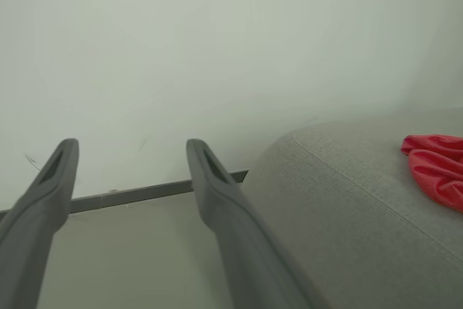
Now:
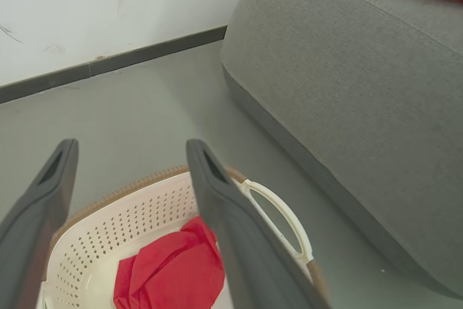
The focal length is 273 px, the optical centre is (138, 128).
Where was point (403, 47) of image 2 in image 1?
[425, 259]
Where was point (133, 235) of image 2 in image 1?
out of view
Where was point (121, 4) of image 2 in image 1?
[142, 147]
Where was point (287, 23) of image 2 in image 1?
[304, 203]
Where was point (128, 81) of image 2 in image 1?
[138, 218]
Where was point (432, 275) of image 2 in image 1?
out of view
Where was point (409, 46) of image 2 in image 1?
[431, 259]
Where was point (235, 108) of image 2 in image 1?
hidden
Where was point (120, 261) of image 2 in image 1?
out of view
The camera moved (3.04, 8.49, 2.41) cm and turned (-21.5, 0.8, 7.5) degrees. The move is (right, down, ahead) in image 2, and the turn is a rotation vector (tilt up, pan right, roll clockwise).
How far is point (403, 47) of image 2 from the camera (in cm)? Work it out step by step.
Same point in image 1: (425, 259)
Lens distortion: too large to triangulate
Depth by eye ≈ 30.8 cm
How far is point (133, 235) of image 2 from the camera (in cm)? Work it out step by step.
Same point in image 1: out of view, so can't triangulate
Depth by eye ≈ 45.6 cm
